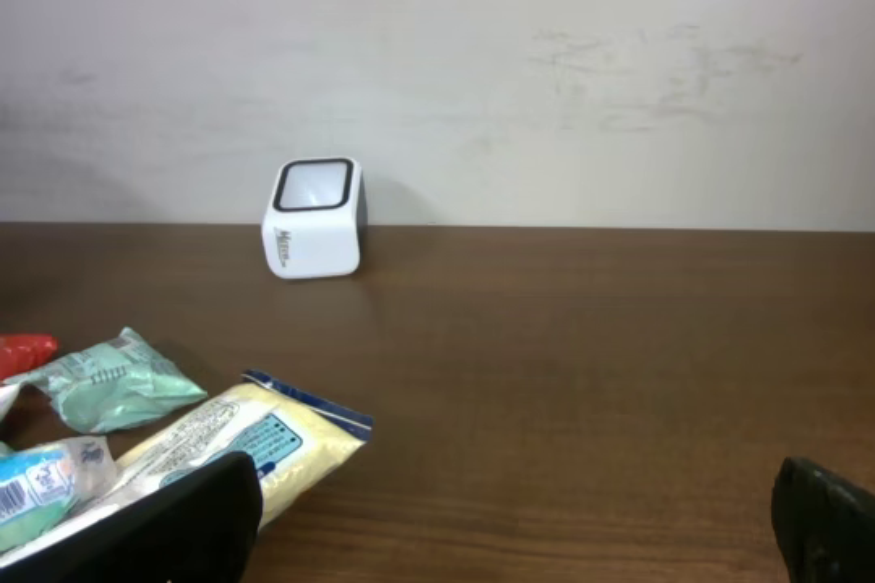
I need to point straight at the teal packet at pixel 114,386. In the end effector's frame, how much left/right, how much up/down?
Left 0.262 m, down 0.127 m

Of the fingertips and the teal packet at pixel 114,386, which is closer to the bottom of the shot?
The fingertips

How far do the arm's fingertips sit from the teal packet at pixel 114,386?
About 0.359 m

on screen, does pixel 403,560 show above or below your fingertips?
Below

